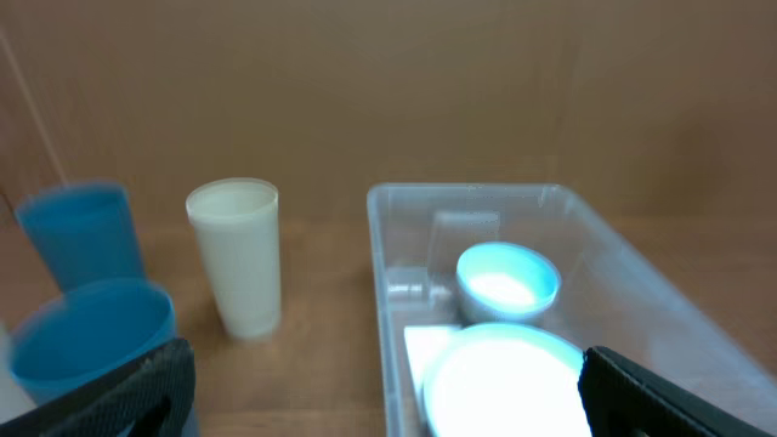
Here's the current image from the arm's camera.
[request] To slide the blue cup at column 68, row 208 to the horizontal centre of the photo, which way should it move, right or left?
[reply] Right
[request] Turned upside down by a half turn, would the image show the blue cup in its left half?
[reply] No
